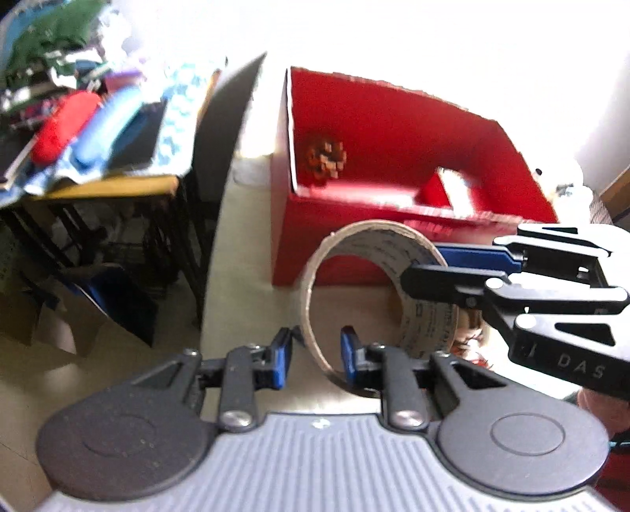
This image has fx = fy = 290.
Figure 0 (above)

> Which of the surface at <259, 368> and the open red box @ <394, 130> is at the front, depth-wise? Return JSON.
{"value": "surface at <259, 368>"}
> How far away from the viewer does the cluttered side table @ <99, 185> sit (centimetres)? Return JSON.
{"value_cm": 30.2}
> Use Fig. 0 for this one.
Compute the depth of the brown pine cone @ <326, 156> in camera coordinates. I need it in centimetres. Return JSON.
{"value_cm": 32.7}
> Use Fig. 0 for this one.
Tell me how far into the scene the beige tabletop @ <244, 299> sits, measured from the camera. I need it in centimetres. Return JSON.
{"value_cm": 26.7}
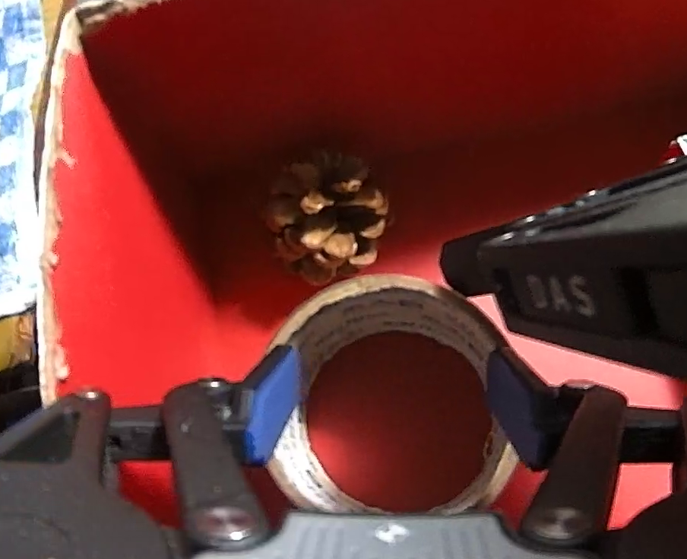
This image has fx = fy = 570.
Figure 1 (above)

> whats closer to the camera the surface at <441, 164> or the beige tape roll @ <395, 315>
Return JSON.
{"value": "beige tape roll @ <395, 315>"}
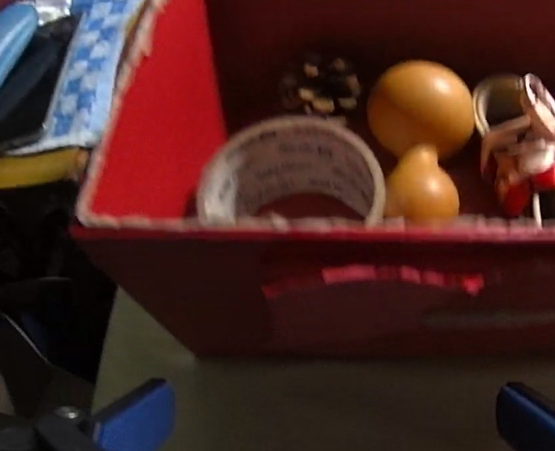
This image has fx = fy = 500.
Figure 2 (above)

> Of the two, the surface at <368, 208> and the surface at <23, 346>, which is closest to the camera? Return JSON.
{"value": "surface at <368, 208>"}
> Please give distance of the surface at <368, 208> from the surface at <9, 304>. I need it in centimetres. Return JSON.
{"value_cm": 75.7}
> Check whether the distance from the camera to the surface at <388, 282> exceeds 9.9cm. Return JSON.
{"value": true}
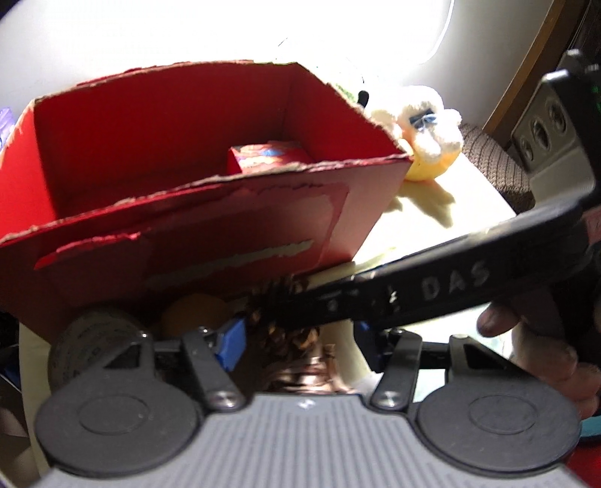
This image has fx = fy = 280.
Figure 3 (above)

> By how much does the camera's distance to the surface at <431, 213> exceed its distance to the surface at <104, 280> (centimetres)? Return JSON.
{"value_cm": 24.4}
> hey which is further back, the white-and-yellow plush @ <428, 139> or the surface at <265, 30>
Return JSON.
{"value": "surface at <265, 30>"}
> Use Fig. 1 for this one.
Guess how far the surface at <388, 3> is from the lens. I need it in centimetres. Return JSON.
{"value_cm": 16.6}
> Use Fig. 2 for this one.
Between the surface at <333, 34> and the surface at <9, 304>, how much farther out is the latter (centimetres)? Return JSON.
{"value_cm": 49.1}
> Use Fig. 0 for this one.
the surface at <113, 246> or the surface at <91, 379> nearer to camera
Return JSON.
{"value": "surface at <91, 379>"}
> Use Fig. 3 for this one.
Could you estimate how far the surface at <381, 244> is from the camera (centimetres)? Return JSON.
{"value_cm": 30.9}
